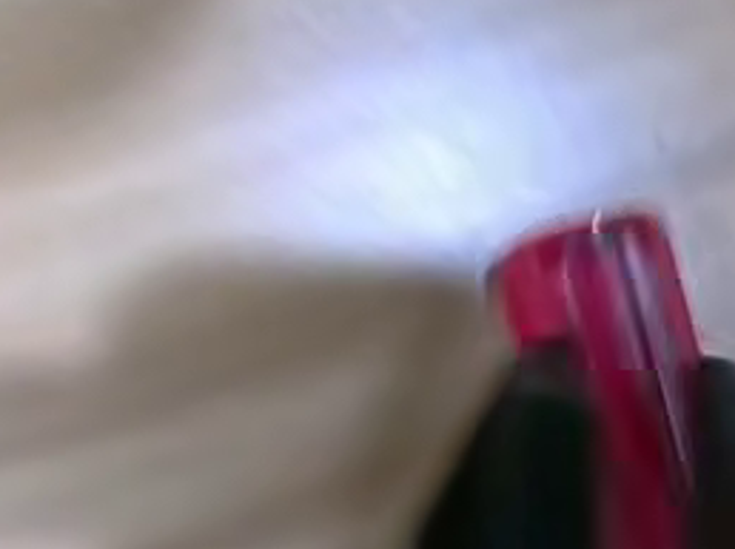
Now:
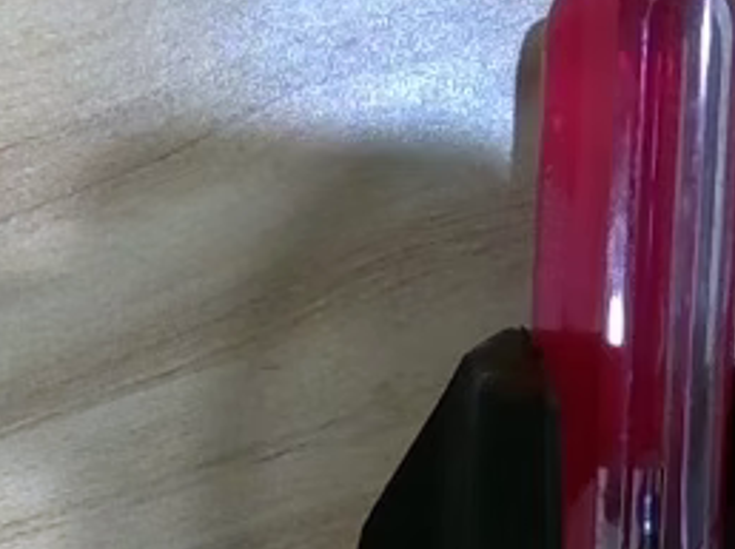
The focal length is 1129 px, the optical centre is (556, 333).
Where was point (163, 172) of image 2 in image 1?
[321, 351]
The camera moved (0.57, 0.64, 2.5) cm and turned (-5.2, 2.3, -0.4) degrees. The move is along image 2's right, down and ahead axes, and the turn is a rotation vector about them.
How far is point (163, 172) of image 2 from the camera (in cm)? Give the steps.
Match in image 1: (321, 351)
Lens distortion: small
Corrected for the turn = (321, 351) rotated by (5.2, -2.3, 0.4) degrees = (273, 246)
Shift in x = 273 - 163 = 110 px
Pixels from centre = 273 - 556 = -283 px
Depth = (focal length * move right - pixels from centre * move ahead) / shift = (1129 * 0.57 - (-283) * 2.5) / 110 = (643.53 - (-707.5)) / 110 = 1351.03 / 110 = 12.3 cm
